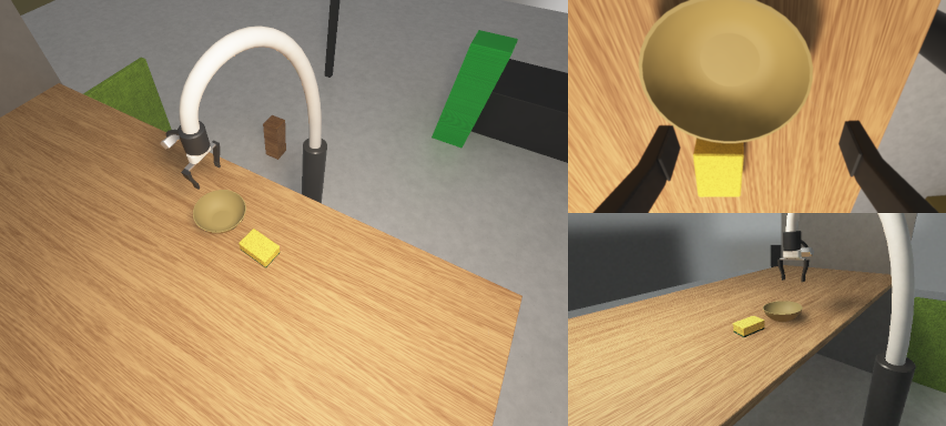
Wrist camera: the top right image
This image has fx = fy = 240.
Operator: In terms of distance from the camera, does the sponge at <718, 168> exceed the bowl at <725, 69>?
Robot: yes
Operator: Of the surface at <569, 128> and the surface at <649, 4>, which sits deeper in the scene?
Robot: the surface at <569, 128>
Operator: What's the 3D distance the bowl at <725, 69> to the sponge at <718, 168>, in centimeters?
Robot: 14.1 centimetres
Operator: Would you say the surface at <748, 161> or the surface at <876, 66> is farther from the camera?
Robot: the surface at <748, 161>
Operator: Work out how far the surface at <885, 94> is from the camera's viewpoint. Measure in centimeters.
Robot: 31.3 centimetres
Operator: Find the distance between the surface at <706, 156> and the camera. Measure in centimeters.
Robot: 31.4 centimetres
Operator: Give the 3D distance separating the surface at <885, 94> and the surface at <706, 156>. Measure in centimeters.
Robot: 24.9 centimetres
